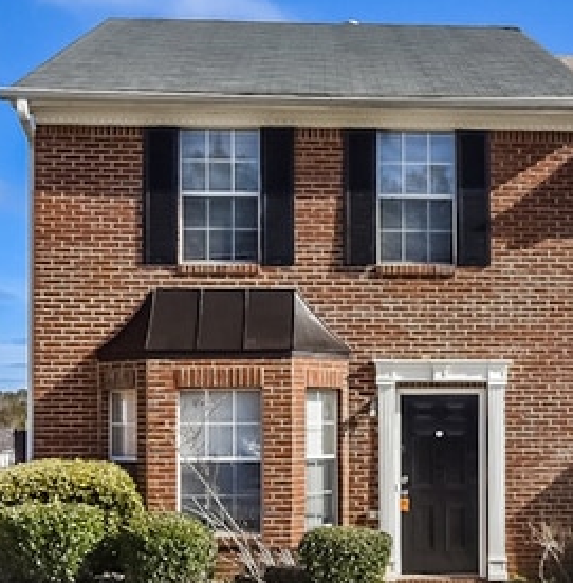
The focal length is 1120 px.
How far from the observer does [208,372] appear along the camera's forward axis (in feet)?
39.6

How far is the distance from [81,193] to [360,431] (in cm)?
421

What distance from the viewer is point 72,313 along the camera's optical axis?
1280 cm

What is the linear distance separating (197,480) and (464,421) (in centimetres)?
324

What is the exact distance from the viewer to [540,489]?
1324 centimetres

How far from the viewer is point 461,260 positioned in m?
13.4

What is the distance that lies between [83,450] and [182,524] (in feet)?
7.10

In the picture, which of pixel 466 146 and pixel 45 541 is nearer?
pixel 45 541

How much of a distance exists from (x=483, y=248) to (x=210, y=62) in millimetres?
4028

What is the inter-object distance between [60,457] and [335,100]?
5142 millimetres

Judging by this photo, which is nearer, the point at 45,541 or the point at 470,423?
the point at 45,541

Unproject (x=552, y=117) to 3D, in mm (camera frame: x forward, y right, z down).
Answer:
(13574, 3007, -1959)

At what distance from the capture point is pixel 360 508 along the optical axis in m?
12.8

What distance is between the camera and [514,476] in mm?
13203

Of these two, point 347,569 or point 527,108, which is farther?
point 527,108

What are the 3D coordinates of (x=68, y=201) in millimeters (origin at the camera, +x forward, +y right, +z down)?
(12886, -2504, -1031)

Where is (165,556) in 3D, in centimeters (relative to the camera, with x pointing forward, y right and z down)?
(1086, -118, 262)

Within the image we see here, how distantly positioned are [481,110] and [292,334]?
349cm

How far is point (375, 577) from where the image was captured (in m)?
11.4

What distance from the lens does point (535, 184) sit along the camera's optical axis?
1367cm

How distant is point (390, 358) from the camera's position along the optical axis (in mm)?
13149
